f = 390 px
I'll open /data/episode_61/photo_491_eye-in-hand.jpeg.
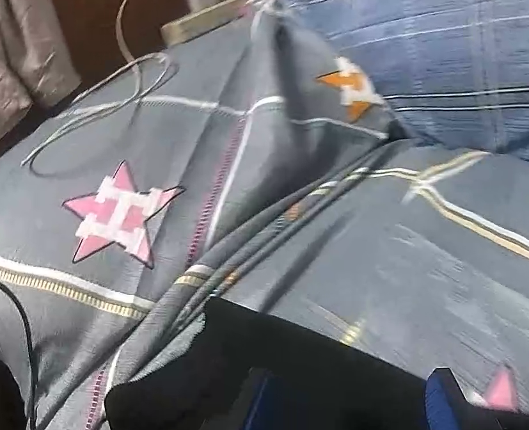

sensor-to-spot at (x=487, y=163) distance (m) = 0.32
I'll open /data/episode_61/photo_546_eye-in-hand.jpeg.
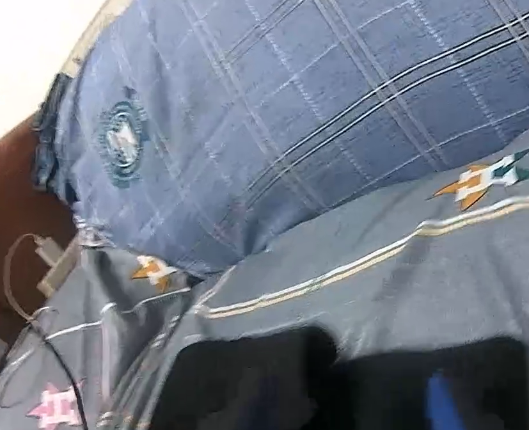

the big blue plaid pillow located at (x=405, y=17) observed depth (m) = 0.35
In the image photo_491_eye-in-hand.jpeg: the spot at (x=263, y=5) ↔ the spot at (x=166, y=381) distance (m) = 0.49
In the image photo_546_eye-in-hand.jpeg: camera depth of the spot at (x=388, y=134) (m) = 0.41
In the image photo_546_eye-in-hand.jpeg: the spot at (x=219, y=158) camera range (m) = 0.53
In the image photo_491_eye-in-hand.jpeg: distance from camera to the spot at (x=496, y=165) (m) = 0.32
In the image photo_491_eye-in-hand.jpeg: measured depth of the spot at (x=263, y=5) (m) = 0.50
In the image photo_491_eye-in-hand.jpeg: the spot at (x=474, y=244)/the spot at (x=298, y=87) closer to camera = spot at (x=474, y=244)
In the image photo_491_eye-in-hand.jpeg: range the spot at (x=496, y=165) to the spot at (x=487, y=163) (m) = 0.01
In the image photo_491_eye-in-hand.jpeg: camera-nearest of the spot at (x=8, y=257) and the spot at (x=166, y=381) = spot at (x=166, y=381)
